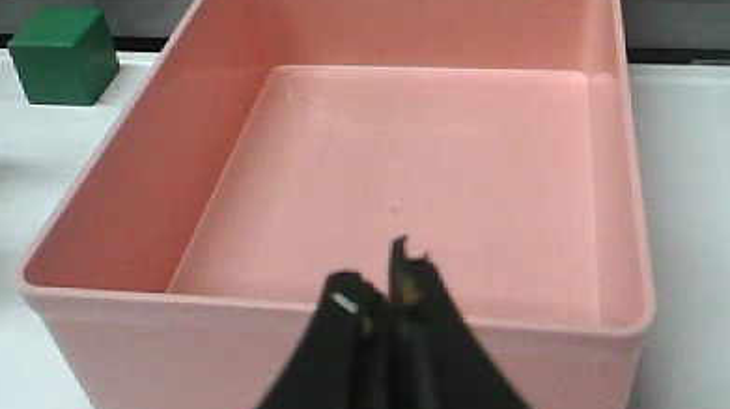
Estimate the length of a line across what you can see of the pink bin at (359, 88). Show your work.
Actual size ≈ 23.5 cm
Opposite edges: (90, 165), (641, 203)
Apparent size = √((641 − 90)² + (203 − 165)²) = 552 px
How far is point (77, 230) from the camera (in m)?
0.392
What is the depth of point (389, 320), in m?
0.098
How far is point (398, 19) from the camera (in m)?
0.610
